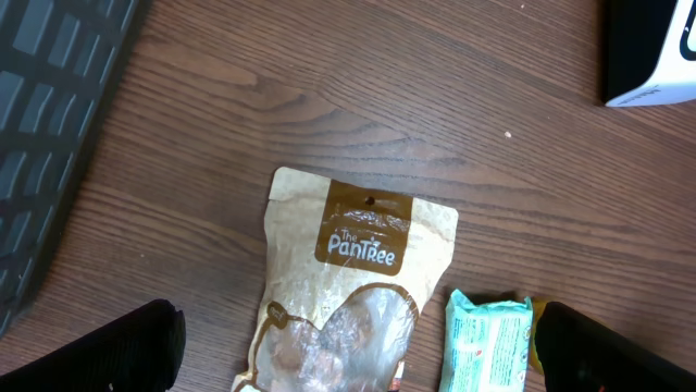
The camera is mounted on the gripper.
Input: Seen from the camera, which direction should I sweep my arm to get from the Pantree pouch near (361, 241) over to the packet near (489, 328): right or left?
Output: right
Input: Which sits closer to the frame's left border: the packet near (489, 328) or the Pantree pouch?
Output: the Pantree pouch
